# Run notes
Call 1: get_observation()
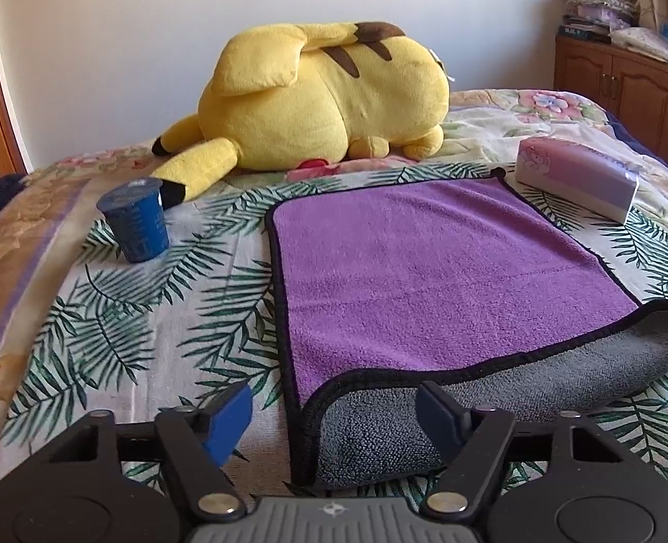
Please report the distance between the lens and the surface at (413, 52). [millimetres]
~512 mm
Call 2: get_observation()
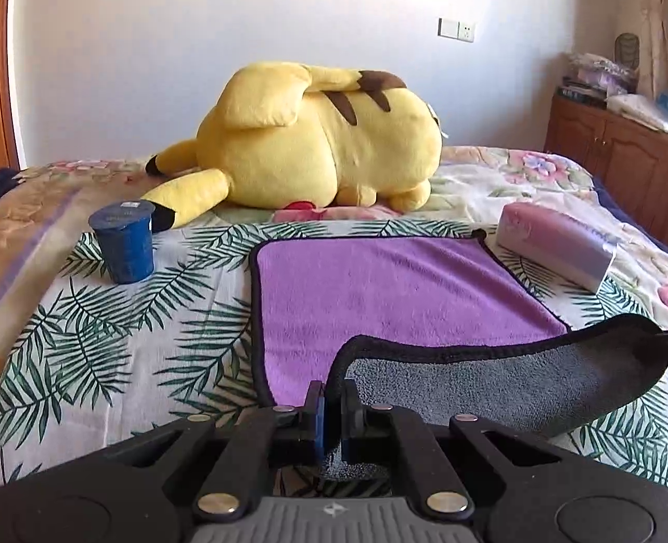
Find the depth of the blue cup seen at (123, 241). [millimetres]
~316 mm
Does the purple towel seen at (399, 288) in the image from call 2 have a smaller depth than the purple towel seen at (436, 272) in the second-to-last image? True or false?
False
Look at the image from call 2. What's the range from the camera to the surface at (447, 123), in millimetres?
~1586 mm
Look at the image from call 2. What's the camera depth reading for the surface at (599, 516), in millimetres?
~45 mm
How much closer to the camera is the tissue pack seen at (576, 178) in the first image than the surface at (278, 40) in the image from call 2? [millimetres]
931 mm
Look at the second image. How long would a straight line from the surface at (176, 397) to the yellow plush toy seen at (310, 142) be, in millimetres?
~400 mm
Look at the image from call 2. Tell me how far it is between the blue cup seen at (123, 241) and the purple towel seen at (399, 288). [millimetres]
~259 mm
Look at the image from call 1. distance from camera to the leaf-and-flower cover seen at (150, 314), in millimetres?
~278 mm
